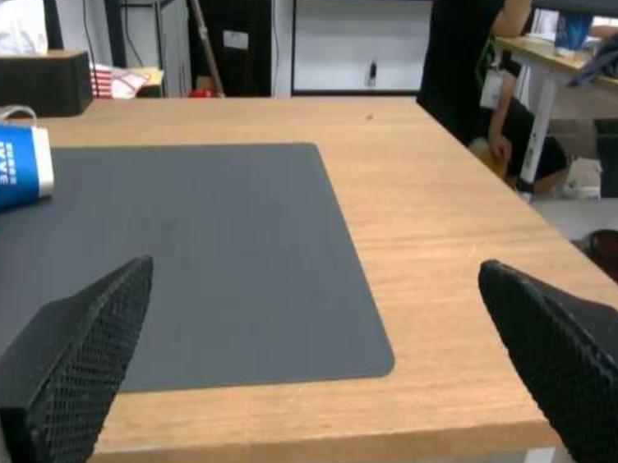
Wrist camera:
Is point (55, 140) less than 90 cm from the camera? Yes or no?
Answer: Yes
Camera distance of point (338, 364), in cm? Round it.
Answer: Approximately 27 cm
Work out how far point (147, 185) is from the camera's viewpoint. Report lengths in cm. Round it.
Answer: Approximately 48 cm
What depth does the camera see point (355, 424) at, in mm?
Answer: Approximately 239 mm
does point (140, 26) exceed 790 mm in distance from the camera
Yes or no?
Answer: Yes
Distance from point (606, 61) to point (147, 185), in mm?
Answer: Approximately 1110 mm
